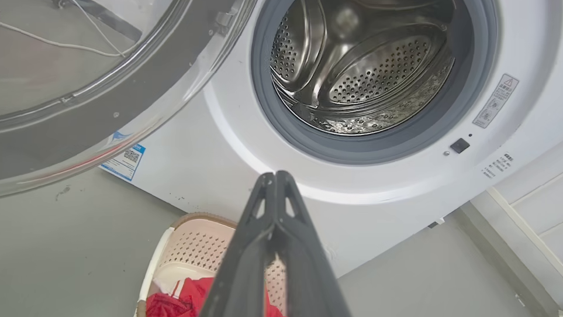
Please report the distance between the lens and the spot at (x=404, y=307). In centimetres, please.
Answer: 88.4 cm.
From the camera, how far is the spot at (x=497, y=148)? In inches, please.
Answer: 17.6 in.
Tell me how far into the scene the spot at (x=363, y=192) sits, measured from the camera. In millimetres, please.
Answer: 550 mm.
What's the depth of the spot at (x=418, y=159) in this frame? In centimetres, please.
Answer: 49.9 cm.
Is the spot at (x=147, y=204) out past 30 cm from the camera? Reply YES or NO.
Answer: YES.
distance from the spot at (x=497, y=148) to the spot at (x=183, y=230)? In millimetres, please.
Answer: 531 mm.
